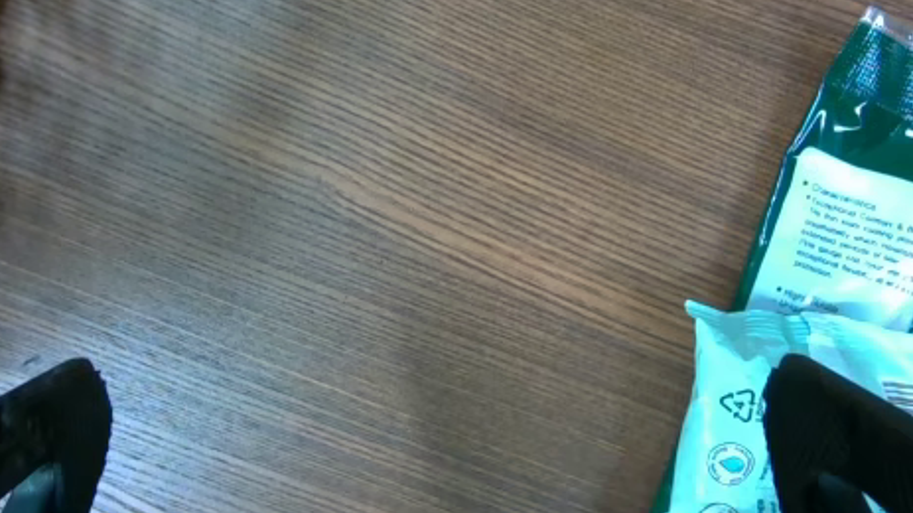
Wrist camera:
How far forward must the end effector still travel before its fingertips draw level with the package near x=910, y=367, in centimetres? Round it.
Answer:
About 7cm.
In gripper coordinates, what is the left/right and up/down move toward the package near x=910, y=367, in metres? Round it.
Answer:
Right: 0.14m and down: 0.06m.
